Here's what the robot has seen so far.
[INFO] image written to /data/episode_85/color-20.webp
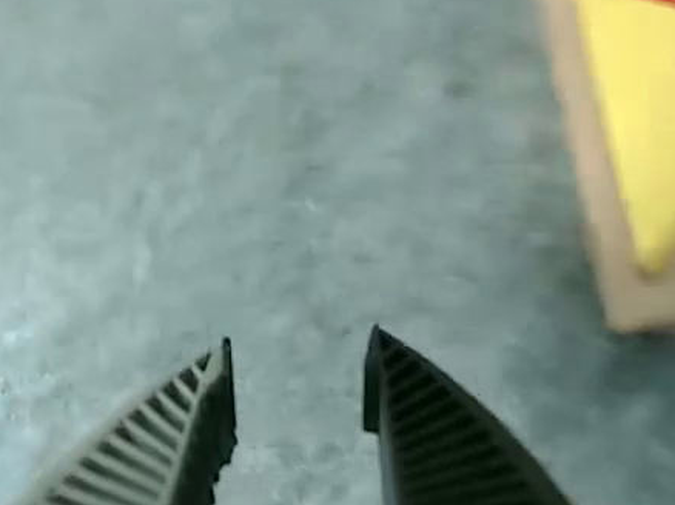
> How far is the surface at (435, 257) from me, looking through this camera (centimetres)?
Maybe 21.8 cm.
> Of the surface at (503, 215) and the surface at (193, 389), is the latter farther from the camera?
No.
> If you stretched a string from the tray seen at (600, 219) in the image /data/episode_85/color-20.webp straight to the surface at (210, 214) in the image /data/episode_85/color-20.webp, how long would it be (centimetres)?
My estimate is 14.2 cm.
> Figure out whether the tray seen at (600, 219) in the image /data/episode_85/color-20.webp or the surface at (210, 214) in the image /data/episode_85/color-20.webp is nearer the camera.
The tray seen at (600, 219) in the image /data/episode_85/color-20.webp is nearer.
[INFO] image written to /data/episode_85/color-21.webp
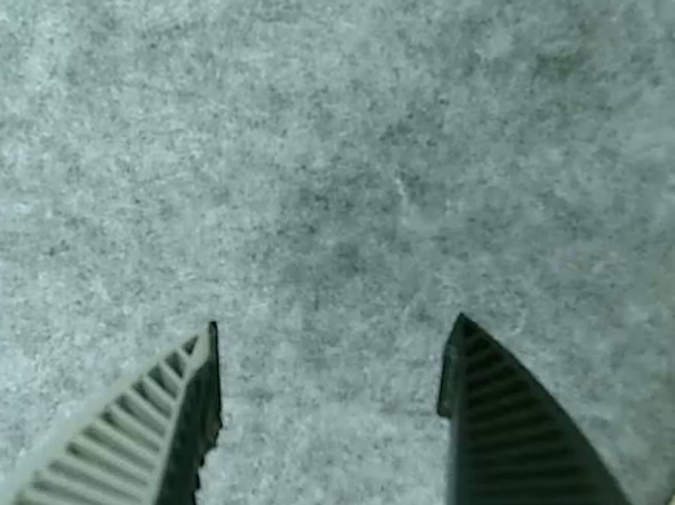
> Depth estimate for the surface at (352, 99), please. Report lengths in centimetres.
14.0 cm, roughly.
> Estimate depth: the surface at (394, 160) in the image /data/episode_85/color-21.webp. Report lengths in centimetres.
The camera is 14.3 cm from the surface at (394, 160) in the image /data/episode_85/color-21.webp.
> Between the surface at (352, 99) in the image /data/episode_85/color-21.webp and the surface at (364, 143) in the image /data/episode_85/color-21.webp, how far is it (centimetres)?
Straight line: 0.9 cm.
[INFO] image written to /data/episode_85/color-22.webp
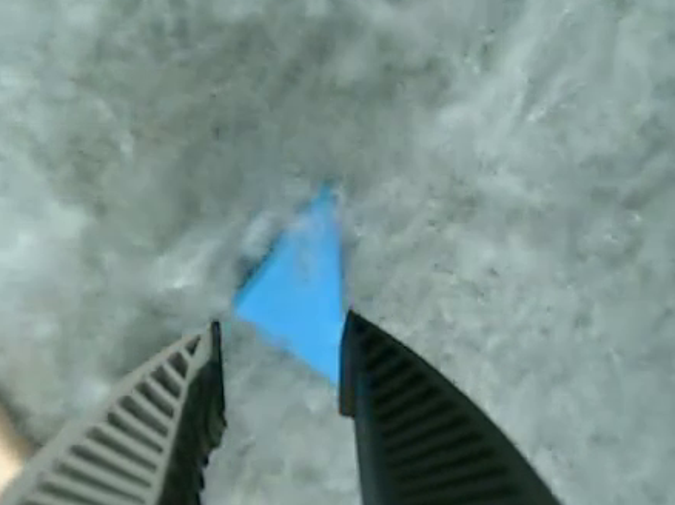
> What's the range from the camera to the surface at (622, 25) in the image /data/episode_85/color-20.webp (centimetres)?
It's roughly 20.4 cm from the lens.
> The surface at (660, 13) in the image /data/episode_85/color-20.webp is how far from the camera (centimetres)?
About 20.0 cm.
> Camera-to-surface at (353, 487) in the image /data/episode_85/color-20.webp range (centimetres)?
I'd say 21.1 cm.
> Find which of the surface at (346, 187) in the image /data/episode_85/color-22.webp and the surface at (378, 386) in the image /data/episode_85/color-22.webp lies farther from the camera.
I think the surface at (346, 187) in the image /data/episode_85/color-22.webp.
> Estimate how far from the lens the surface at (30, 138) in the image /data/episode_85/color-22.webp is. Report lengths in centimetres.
The surface at (30, 138) in the image /data/episode_85/color-22.webp sits about 13.5 cm away.
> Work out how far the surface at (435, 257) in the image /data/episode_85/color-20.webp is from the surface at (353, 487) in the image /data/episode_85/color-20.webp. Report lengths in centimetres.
~7.4 cm
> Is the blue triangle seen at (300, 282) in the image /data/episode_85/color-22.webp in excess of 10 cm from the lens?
Yes.
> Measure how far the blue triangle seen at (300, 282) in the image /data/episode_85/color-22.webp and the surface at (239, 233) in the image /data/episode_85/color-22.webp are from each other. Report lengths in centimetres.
That's roughly 1.7 cm.
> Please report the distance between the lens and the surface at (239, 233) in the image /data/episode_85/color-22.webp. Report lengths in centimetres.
Close to 14.4 cm.
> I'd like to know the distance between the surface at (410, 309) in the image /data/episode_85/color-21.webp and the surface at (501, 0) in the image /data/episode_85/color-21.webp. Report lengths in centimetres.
Approximately 6.4 cm.
